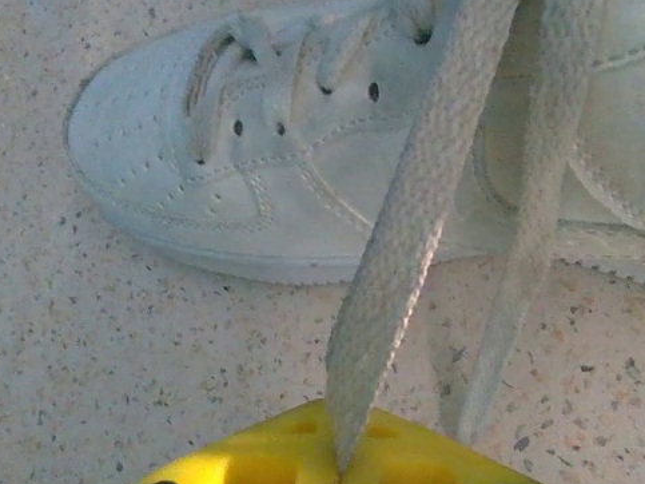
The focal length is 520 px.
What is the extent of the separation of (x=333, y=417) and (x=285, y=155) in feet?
0.22

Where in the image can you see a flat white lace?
(422, 203)

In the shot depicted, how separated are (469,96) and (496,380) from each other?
114 millimetres

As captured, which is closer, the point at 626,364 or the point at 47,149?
the point at 626,364

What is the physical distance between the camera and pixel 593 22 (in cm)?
7.0

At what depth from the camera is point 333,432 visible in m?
0.07

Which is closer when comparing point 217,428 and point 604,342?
point 604,342

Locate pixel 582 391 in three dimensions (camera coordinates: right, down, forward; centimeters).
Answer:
(7.7, 4.4, 15.1)

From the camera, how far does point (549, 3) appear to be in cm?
7.2

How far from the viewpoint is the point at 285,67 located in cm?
11.6

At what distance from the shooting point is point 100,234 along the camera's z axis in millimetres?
227

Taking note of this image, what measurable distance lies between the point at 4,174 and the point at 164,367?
139 mm

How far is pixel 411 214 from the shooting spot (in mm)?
69

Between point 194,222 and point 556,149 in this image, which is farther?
point 194,222

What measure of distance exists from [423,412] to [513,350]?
0.112ft

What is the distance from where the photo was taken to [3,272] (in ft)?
0.79

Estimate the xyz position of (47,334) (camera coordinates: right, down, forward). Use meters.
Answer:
(-0.117, 0.039, 0.222)

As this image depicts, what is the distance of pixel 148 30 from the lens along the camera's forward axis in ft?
0.82
